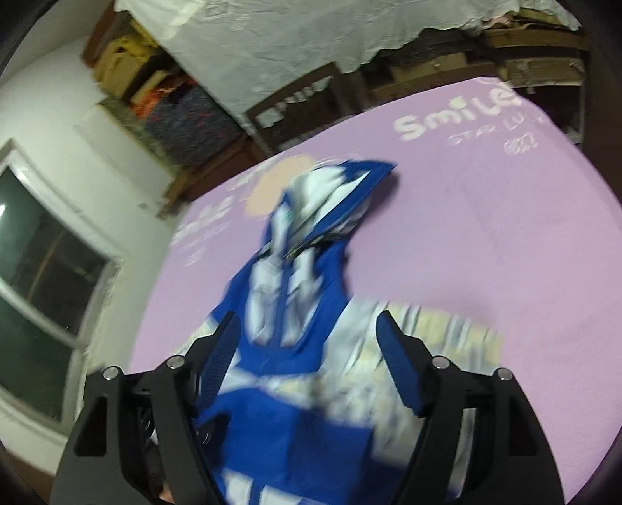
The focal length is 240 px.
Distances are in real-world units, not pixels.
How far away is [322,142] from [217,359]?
43.6 cm

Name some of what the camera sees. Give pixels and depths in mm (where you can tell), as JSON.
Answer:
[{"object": "jacket", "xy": [287, 303], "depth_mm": 243}, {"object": "window", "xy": [39, 279]}]

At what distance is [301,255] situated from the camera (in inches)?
9.45

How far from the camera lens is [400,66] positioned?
2.215 feet

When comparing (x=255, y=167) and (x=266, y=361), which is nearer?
(x=266, y=361)

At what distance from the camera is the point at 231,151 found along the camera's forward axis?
3.603ft

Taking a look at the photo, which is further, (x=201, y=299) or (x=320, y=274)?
(x=201, y=299)

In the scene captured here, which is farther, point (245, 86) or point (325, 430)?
point (245, 86)

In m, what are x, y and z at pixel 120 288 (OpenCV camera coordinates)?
(-0.976, 0.173, 0.951)

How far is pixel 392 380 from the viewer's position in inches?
6.07

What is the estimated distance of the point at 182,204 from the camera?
4.450 feet

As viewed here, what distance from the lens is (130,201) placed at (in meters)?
1.048

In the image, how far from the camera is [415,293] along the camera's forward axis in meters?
0.195

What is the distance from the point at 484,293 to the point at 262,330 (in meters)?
0.221

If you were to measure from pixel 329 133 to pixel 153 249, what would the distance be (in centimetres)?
119.5

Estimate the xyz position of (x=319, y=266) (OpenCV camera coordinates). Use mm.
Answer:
(12, 11, 242)

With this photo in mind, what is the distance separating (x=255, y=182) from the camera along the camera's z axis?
19.16 inches

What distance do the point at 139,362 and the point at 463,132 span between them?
71.7cm
